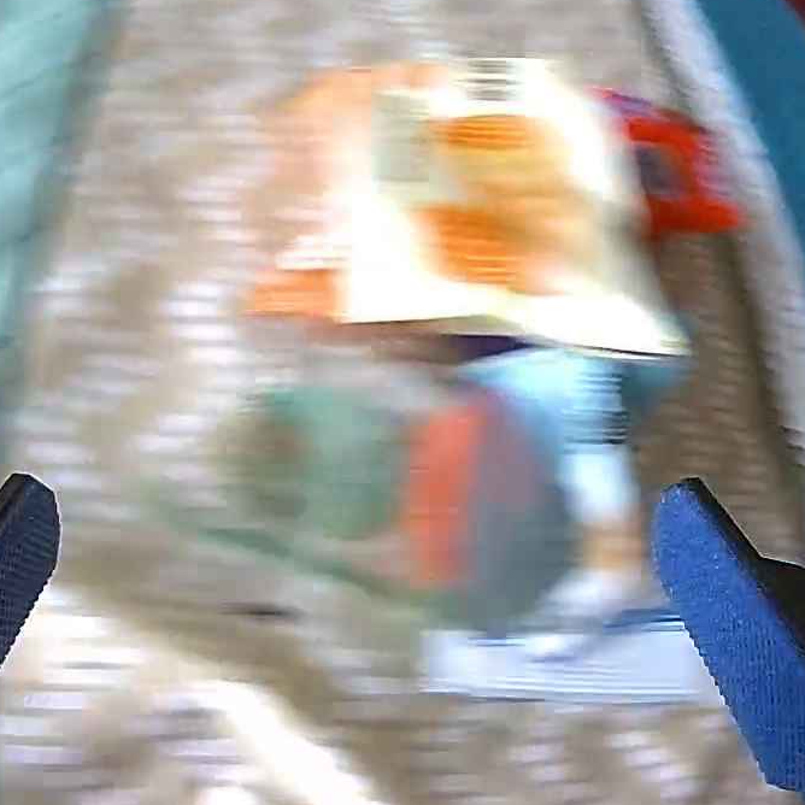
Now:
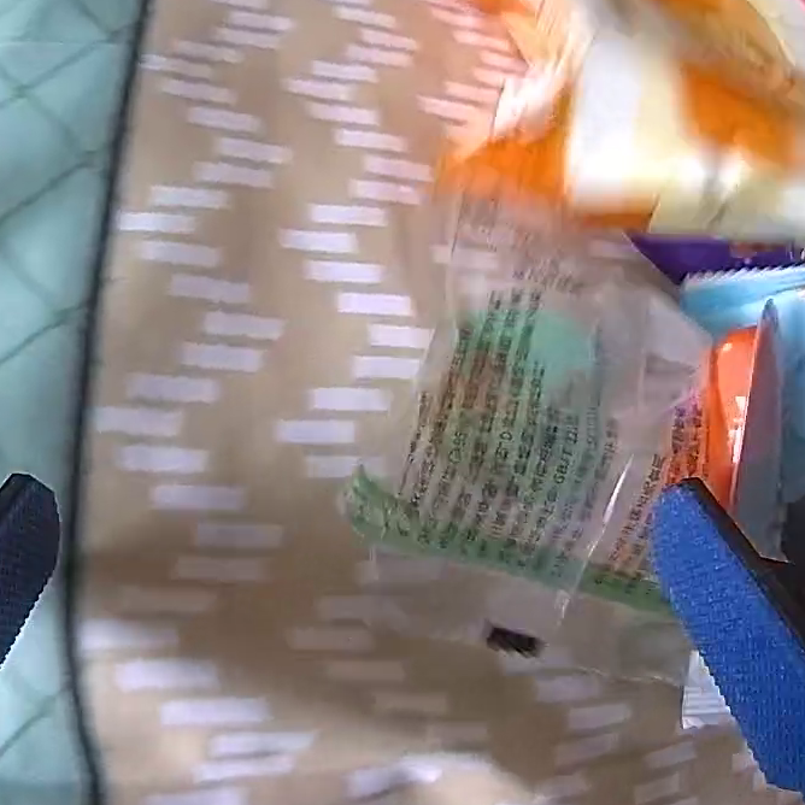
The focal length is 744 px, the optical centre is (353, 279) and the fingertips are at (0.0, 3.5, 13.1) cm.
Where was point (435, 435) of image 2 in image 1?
[247, 462]
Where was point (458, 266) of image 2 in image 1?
[290, 335]
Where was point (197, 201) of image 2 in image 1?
[95, 272]
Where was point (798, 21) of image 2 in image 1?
[605, 148]
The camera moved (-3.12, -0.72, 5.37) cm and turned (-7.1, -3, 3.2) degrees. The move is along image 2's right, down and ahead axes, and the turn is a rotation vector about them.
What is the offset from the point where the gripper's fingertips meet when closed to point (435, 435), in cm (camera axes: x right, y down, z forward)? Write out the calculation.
Match in image 1: (247, 462)
Lens distortion: small
Without the rotation = (247, 462) rotated by (7.1, 3, -3.2) degrees = (296, 370)
Disparity in x = 296 - 435 = -139 px
Pixels from centre = 296 - 353 = -57 px
Depth = (focal length * move right - pixels from centre * move ahead) / disparity = (744 * (-3.12) - (-57) * 5.37) / (-139) = (-2321.28 - (-306.09)) / (-139) = -2015.19 / (-139) = 14.5 cm
Right of the camera = (x - centre x) * depth / focal length = (435 - 353) * 14.5 / 744 = 1.6 cm
Down from the camera = (y - centre y) * depth / focal length = (435 - 279) * 14.5 / 744 = 3.0 cm
Offset = (right, down, depth) - fingertips = (1.6, 3.0, 14.5) - (0.0, 3.5, 13.1) = (1.6, -0.5, 1.4) cm
Between the fingers? maybe
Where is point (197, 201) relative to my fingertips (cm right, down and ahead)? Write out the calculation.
Match in image 1: (95, 272)
Lens distortion: too large to triangulate
Depth by eye ~ 15.3 cm
Right of the camera = (x - centre x) * depth / focal length = (197 - 353) * 15.3 / 744 = -3.2 cm
Down from the camera = (y - centre y) * depth / focal length = (201 - 279) * 15.3 / 744 = -1.6 cm
Offset = (right, down, depth) - fingertips = (-3.2, -1.6, 15.3) - (0.0, 3.5, 13.1) = (-3.2, -5.1, 2.2) cm
Between the fingers? no
